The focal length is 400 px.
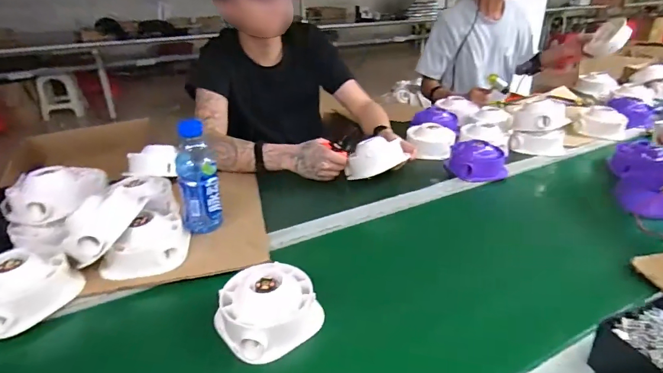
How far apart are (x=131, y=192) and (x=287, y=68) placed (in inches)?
27.85

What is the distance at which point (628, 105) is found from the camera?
133.7 cm

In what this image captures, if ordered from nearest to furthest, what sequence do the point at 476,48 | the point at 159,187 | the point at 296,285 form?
the point at 296,285 → the point at 159,187 → the point at 476,48

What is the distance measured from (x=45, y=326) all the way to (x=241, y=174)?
0.493 m

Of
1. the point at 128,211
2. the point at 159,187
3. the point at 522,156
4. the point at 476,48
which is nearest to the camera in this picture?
the point at 128,211

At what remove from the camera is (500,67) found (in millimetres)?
1669

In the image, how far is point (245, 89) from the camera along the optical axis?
1239mm

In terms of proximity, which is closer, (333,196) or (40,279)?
(40,279)

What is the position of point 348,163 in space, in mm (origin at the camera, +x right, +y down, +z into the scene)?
(41, -56, 948)

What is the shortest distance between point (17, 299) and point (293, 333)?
389mm

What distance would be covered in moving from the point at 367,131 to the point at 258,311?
0.721 meters

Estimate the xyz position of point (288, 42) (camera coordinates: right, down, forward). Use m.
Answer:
(-0.133, -0.446, 1.245)

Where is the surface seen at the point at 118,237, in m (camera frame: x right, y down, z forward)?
(-0.333, 0.079, 0.646)

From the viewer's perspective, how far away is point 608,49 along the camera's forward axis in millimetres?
1405

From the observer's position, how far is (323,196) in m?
1.037

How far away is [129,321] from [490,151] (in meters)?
0.838

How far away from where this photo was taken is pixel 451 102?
134.1 cm

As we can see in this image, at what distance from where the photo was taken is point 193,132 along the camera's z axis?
28.28 inches

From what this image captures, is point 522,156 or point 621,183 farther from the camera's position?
point 522,156

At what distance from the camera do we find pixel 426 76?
5.262ft

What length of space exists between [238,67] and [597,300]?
1082 mm

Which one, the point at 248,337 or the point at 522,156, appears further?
the point at 522,156

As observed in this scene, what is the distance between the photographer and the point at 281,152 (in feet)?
3.037
